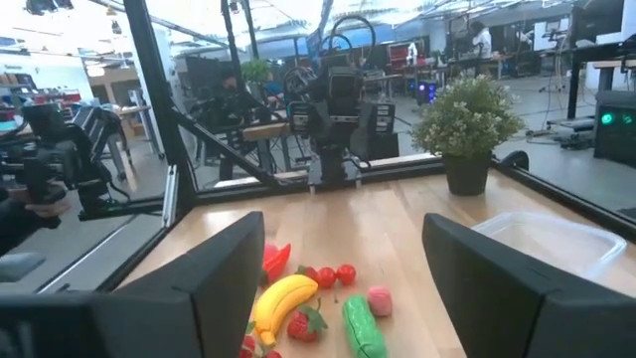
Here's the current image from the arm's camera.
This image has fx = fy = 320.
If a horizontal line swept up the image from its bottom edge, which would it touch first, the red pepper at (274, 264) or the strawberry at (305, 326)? the strawberry
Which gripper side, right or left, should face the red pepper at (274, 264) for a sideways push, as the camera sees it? left
